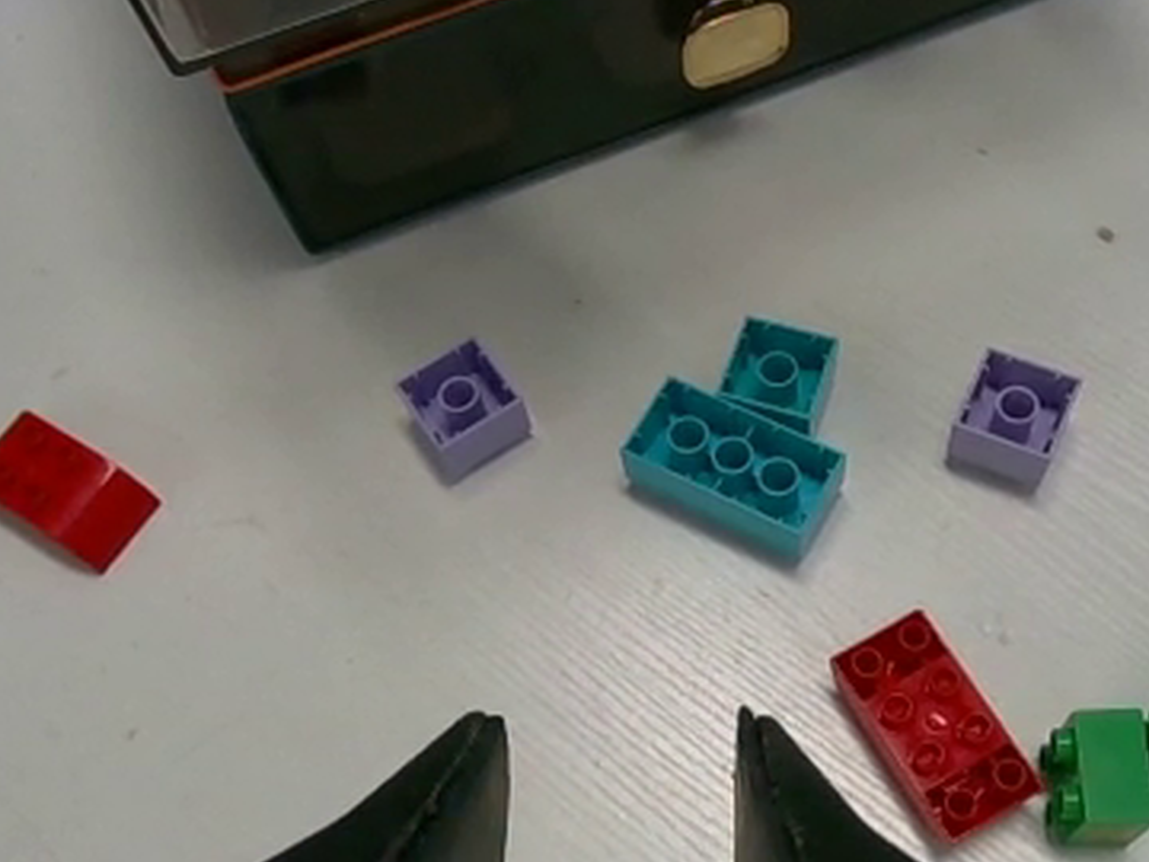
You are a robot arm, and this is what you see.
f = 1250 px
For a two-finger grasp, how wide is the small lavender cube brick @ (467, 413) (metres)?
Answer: 0.032 m
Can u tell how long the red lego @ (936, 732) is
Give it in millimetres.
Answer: 62 mm
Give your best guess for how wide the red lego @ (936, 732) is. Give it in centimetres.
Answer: 3.2 cm
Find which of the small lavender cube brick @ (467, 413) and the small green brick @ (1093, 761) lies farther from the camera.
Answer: the small lavender cube brick
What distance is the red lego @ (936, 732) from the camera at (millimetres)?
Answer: 356 mm
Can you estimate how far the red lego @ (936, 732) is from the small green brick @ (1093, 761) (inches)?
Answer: 1.7 in
